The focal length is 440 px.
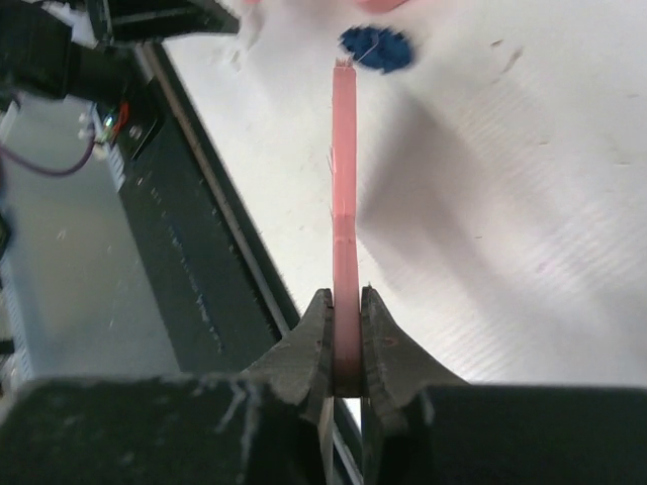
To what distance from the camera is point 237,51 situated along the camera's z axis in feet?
1.383

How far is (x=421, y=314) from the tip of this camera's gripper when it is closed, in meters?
0.150

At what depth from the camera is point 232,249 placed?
411mm

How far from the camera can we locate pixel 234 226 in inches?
16.47

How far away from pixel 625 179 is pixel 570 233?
38mm

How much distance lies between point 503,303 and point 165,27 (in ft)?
0.883

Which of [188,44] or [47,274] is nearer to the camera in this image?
[188,44]

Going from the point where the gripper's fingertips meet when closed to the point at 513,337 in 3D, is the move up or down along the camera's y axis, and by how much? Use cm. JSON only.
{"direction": "down", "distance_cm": 3.7}

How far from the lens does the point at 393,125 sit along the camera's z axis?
307 mm

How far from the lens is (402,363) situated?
83 mm

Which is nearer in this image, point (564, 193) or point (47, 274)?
point (564, 193)

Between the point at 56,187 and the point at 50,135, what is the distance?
0.289 feet

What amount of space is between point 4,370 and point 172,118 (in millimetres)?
545

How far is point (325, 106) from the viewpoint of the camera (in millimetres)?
348

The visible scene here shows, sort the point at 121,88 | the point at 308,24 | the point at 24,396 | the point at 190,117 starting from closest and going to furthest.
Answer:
the point at 24,396 → the point at 308,24 → the point at 190,117 → the point at 121,88

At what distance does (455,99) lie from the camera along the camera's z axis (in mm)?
279

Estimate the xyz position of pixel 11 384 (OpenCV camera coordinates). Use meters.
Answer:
(-0.492, 0.225, 0.719)

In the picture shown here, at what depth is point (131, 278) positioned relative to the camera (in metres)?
0.515

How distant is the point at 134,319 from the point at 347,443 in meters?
0.301

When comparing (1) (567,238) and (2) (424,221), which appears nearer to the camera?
(1) (567,238)

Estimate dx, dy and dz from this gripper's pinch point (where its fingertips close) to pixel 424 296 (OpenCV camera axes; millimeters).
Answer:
(58, 17, 136)

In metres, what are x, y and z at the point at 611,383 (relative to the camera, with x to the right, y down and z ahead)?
(0.150, 0.073, 0.215)

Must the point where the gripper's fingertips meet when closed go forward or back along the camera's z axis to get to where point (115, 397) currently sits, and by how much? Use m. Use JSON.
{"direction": "back", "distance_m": 0.114}

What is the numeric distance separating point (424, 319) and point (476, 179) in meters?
0.097

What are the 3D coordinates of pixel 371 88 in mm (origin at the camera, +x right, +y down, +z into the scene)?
(36, -114, 322)

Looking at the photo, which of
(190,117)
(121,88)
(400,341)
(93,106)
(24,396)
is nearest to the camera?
(24,396)

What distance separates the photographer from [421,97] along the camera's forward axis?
0.295m
